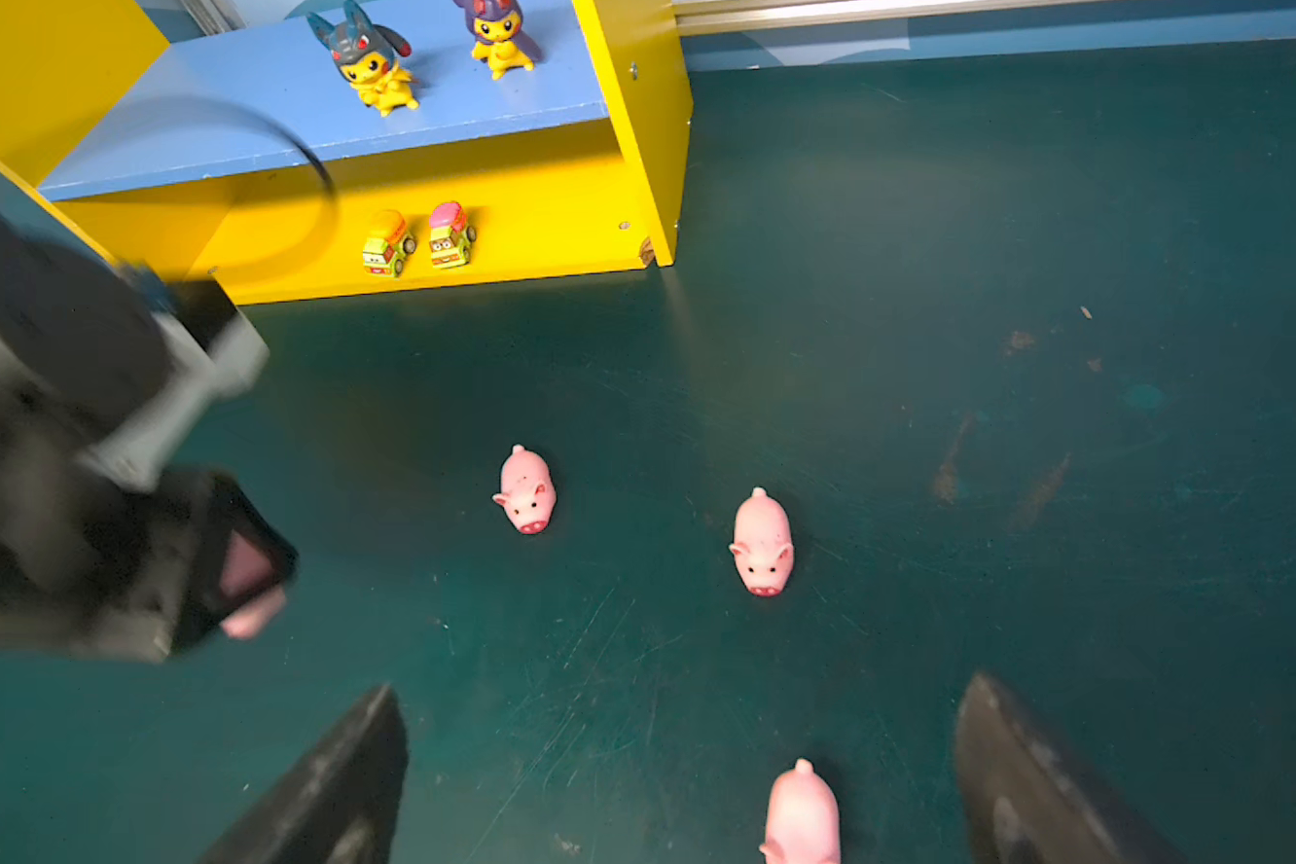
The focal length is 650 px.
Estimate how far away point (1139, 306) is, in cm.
40.7
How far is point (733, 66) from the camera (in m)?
0.654
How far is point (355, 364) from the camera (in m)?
0.540
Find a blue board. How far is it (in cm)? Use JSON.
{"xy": [175, 132], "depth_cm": 53.1}
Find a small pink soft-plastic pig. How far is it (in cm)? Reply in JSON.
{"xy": [805, 813], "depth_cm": 28.3}
